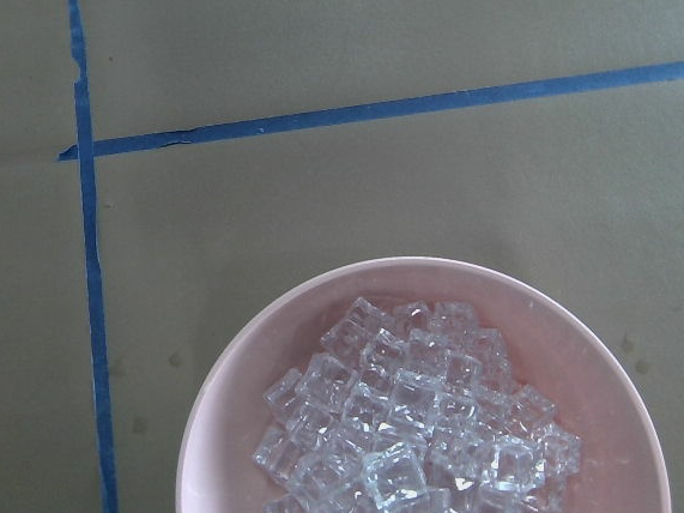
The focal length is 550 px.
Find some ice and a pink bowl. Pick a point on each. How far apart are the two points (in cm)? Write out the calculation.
Ice: at (392, 472), depth ~ 27.9 cm
Pink bowl: at (557, 355), depth ~ 26.0 cm
Difference across the image ~ 9.8 cm
Depth difference = 27.9 - 26.0 = 1.9 cm
Straight-line distance = sqrt(difference across the image**2 + depth difference**2) = sqrt(9.8**2 + 1.9**2) = 10.0 cm
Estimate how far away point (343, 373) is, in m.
0.293
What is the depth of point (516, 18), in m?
0.343
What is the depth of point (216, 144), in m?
0.351
